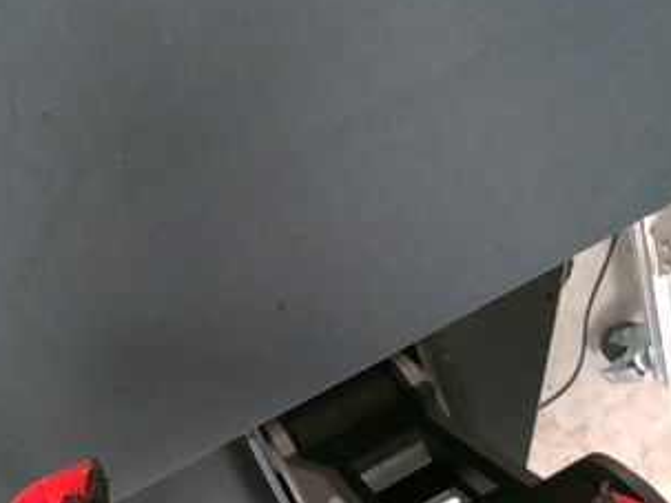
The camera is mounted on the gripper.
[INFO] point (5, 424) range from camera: 19.2 centimeters
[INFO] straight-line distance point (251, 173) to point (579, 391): 129.6 centimeters
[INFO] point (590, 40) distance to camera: 21.9 centimeters
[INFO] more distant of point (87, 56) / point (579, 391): Point (579, 391)
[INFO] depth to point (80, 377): 19.6 centimeters
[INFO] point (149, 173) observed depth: 18.9 centimeters
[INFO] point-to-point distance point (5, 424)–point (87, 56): 8.5 centimeters
